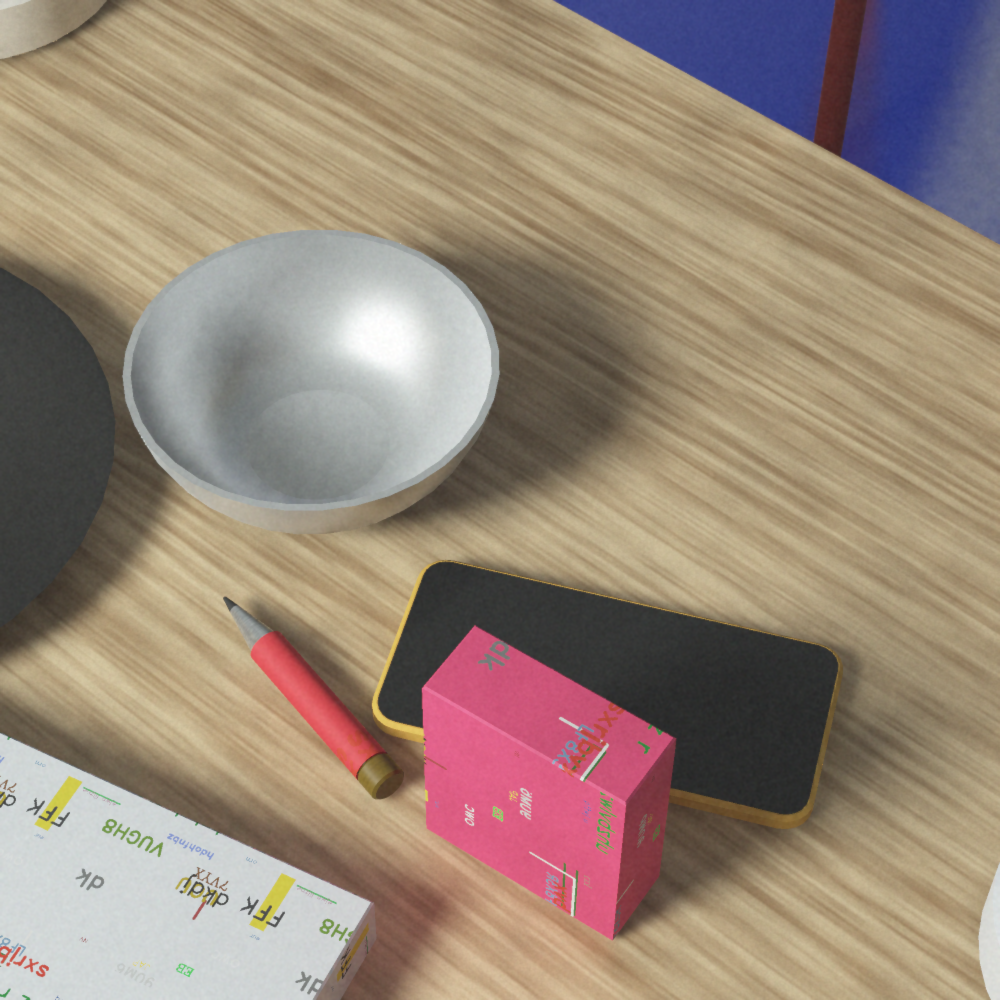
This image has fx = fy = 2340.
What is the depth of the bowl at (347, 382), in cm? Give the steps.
Real span: about 14.0 cm
Edges: (123, 382), (497, 382)
Span in the image = 497 - 123 = 374 px
Distance = focal length * real span / span in the image = 2340 * 14.0 / 374 = 87.6 cm
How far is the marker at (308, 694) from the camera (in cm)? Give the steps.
Real span: about 1.4 cm
Edges: (294, 707), (323, 682)
Span in the image = sqrt((323 - 294)^2 + (707 - 682)^2) = 38 px
Distance = focal length * real span / span in the image = 2340 * 1.4 / 38 = 86.2 cm
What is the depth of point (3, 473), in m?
0.91
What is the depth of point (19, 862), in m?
0.78
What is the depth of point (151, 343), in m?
0.90
